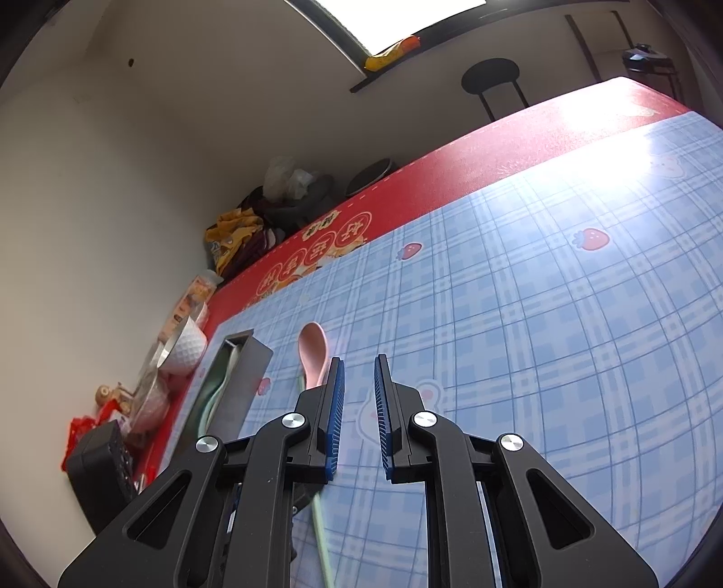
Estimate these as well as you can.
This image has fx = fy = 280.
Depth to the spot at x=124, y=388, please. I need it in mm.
Roughly 619 mm from the viewpoint.
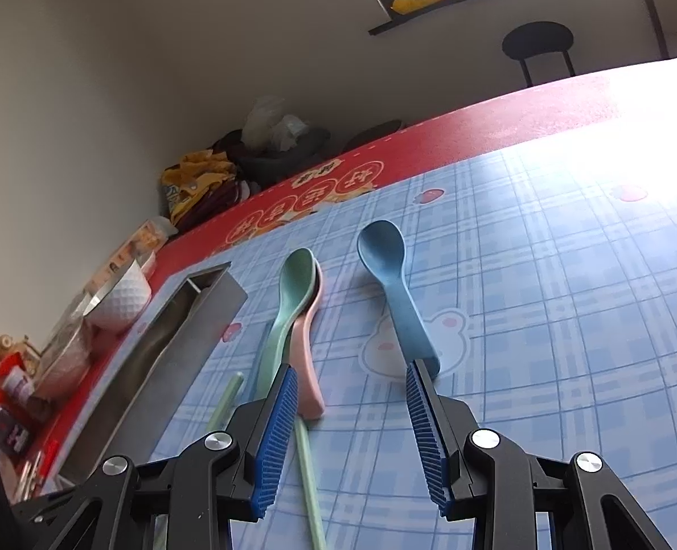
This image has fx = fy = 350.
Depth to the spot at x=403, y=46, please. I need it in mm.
Roughly 993 mm from the viewpoint.
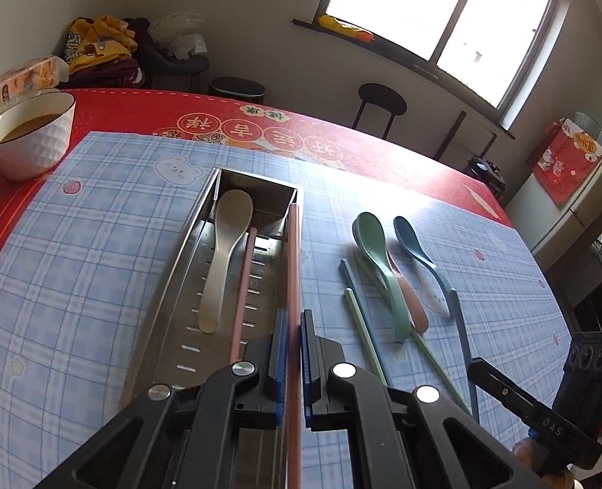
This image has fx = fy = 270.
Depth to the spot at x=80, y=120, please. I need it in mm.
Roughly 310 mm from the viewpoint.
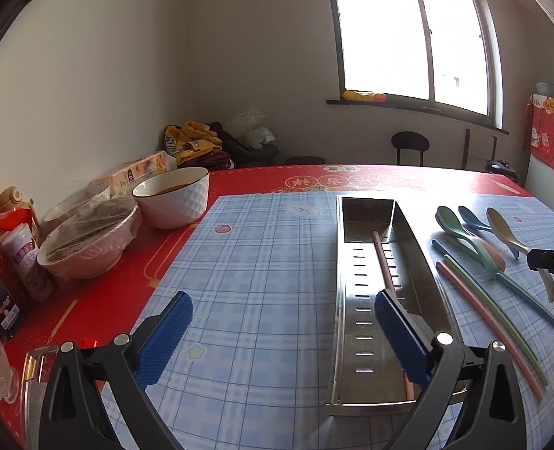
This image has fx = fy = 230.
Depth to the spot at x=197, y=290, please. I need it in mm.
Roughly 232 mm from the viewpoint.
